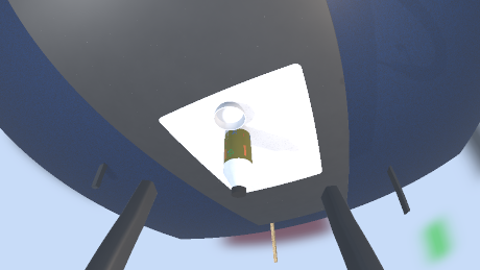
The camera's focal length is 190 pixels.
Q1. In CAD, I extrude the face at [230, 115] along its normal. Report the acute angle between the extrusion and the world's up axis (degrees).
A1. 0

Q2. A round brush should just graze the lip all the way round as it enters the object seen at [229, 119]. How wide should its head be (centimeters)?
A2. 7

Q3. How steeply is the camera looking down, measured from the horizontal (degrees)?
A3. 42

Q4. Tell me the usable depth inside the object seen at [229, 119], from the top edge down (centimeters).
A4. 2

